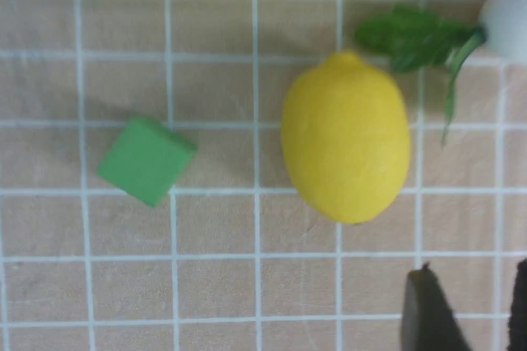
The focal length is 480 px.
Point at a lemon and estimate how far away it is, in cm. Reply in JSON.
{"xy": [347, 142], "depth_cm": 22.4}
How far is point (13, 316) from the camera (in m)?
0.28
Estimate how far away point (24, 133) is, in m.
0.27
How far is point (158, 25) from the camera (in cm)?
27.4
